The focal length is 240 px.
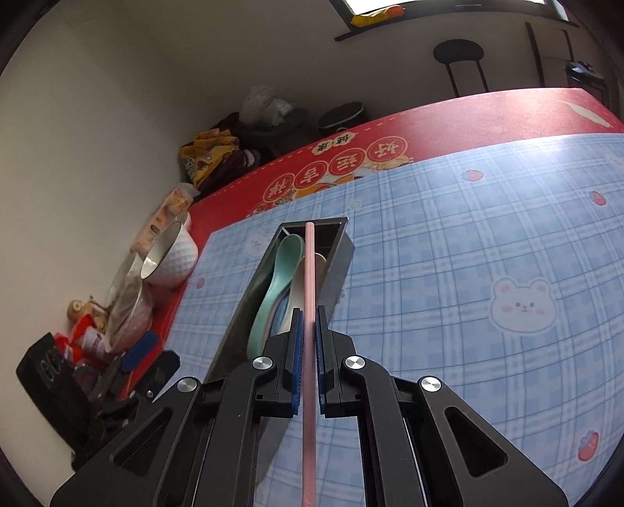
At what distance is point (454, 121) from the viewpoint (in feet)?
0.99

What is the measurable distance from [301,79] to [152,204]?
87.1 cm

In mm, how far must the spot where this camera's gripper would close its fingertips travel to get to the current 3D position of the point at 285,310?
110

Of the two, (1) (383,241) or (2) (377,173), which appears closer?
(1) (383,241)

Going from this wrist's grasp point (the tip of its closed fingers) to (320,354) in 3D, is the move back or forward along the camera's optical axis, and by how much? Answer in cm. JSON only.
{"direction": "back", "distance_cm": 4.3}

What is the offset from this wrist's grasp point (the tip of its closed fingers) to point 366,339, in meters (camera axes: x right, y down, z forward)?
(0.050, 0.033, 0.068)

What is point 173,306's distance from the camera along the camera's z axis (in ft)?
1.37

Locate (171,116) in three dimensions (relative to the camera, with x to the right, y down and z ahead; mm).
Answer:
(-638, -671, 851)

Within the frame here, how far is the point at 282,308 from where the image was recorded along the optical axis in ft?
0.78

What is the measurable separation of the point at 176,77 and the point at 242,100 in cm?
41.9

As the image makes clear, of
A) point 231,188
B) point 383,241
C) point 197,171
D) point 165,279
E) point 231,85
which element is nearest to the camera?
point 383,241

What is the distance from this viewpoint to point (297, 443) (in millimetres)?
165

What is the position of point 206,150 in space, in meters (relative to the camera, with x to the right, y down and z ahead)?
(-0.422, -0.453, 0.874)

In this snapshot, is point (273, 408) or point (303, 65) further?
point (303, 65)

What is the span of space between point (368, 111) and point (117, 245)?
121.2cm

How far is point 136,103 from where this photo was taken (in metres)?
0.68

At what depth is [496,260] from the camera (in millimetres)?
165

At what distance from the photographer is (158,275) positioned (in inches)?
15.68

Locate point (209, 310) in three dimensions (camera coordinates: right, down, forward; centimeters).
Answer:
(-15.0, 7.9, 34.3)

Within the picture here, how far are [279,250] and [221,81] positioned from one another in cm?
120.3

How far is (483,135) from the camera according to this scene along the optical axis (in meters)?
0.25

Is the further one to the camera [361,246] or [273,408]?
[361,246]

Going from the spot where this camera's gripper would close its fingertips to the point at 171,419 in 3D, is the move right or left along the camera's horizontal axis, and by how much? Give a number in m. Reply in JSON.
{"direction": "left", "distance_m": 0.039}

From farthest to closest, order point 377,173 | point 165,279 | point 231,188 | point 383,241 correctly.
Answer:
1. point 231,188
2. point 165,279
3. point 377,173
4. point 383,241

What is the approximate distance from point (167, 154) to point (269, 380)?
108.3 cm

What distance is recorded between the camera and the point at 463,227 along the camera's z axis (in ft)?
0.67

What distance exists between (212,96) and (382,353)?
1396 mm
